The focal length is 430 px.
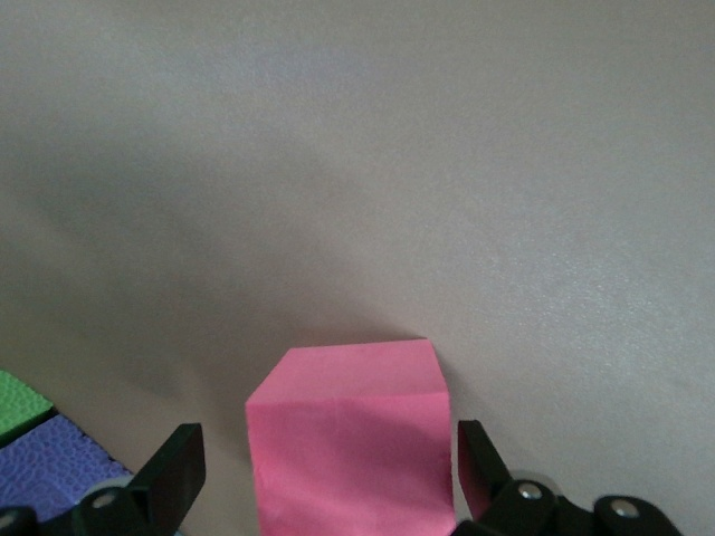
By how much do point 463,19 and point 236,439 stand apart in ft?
0.652

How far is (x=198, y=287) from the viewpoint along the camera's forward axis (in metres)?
0.184

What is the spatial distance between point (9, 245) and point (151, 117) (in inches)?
3.34

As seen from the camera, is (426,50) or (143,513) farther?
(426,50)

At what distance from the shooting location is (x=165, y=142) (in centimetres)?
17.9

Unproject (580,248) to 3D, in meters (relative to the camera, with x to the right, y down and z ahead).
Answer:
(0.090, -0.009, 0.175)

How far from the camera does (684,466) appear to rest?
0.594ft

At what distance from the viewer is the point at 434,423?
12.3 cm

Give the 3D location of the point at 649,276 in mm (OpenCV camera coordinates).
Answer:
(118, 3, 175)

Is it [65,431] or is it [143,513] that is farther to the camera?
[65,431]

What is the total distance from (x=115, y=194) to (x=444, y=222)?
13.9cm

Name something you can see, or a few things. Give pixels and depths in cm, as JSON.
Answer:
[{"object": "pink-red block", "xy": [350, 439], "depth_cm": 12.4}]

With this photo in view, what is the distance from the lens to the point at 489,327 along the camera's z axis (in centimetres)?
18.0

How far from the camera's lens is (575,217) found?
6.85 inches

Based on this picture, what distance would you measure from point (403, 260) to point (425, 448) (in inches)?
3.08

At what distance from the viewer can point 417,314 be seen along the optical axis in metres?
0.181

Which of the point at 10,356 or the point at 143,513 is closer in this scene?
the point at 143,513

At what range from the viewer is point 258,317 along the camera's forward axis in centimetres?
18.4
